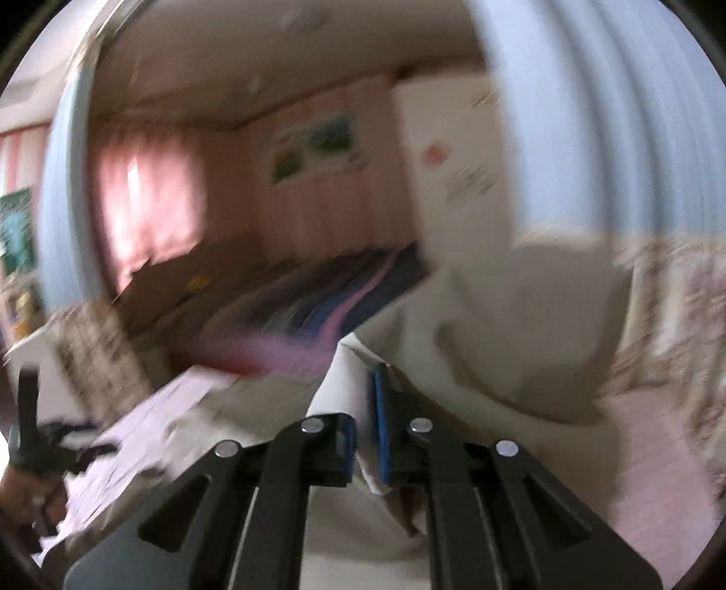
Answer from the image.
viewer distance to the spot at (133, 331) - 179 cm
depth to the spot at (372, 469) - 10 cm
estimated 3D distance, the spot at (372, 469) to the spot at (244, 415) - 33 cm
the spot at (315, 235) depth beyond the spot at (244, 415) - 303 cm
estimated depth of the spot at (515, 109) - 29 cm
